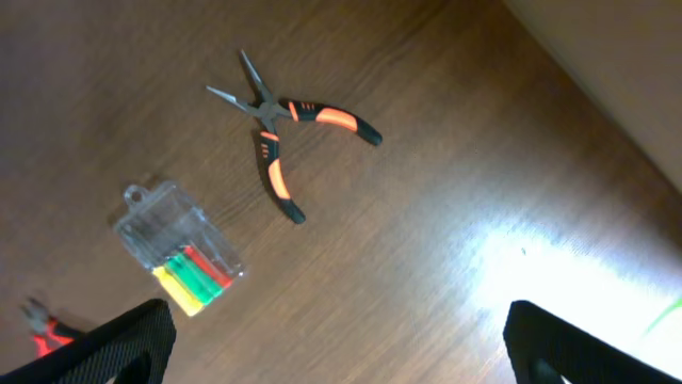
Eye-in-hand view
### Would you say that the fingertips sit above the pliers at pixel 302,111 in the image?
No.

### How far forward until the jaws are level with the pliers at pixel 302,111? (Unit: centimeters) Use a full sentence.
Measured along the approach axis, the fingertips are short of the pliers at pixel 302,111 by 24.8 cm.

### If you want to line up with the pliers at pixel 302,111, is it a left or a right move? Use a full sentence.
To reach the pliers at pixel 302,111, the hand has to go left.

